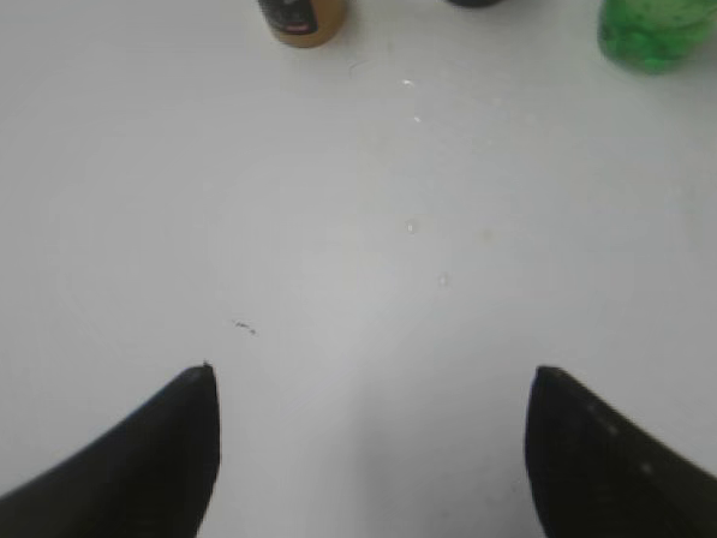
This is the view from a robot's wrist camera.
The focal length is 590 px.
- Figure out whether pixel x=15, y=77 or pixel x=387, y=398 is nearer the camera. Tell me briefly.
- Going with pixel x=387, y=398.
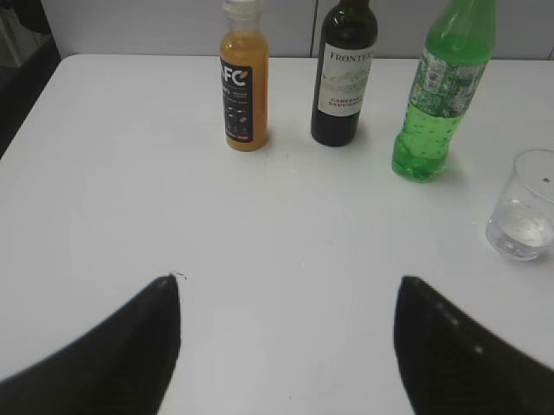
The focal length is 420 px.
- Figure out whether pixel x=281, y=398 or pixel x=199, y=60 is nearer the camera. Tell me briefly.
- Going with pixel x=281, y=398.
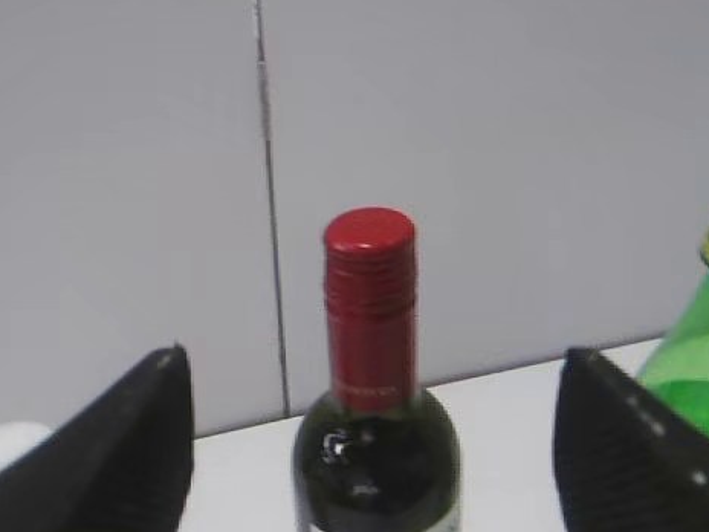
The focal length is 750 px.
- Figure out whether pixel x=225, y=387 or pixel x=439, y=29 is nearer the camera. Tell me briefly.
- Going with pixel x=439, y=29.
